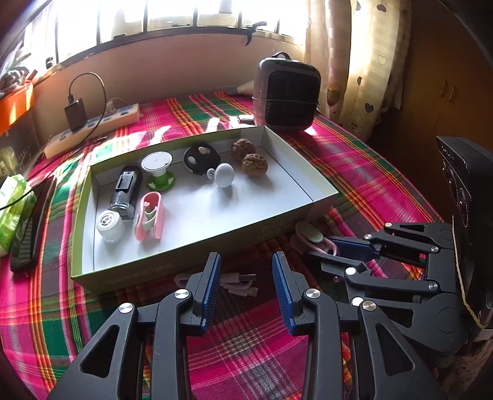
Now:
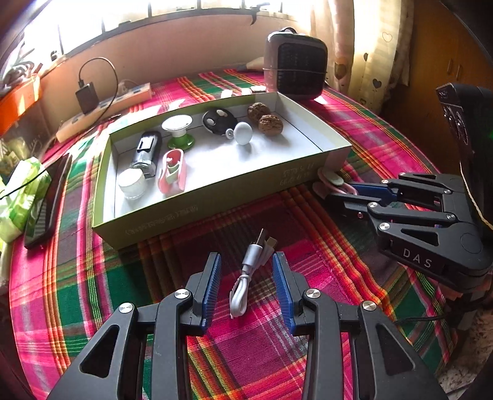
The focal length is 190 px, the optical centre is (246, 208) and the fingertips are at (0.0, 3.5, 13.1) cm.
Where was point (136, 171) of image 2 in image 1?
[113, 215]
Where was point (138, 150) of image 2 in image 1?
[116, 189]
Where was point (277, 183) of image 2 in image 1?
[255, 238]
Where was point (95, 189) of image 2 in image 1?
[75, 227]
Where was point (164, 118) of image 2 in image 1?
[144, 154]
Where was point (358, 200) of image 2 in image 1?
[336, 262]
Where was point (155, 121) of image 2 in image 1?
[136, 155]
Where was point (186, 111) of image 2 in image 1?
[168, 146]
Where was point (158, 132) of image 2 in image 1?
[139, 168]
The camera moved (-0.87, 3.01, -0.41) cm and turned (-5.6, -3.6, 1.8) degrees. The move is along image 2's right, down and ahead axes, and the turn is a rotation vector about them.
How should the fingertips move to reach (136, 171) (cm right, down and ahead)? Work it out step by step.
In image 1: (113, 215)
Lens distortion: too large to triangulate
Depth ≈ 15.5 cm
Right of the camera ≈ -10.4 cm
Down from the camera ≈ -3.5 cm
From the fingertips = (right, down, depth) - fingertips = (-10.4, -3.5, 15.5) - (0.0, 3.5, 13.1) = (-10.4, -7.0, 2.4) cm
Would the fingertips close on that exact spot? no
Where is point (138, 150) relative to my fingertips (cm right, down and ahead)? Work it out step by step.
In image 1: (116, 189)
Lens distortion: too large to triangulate
Depth ≈ 16.8 cm
Right of the camera ≈ -11.3 cm
Down from the camera ≈ -6.1 cm
From the fingertips = (right, down, depth) - fingertips = (-11.3, -6.1, 16.8) - (0.0, 3.5, 13.1) = (-11.3, -9.6, 3.7) cm
Would the fingertips close on that exact spot? no
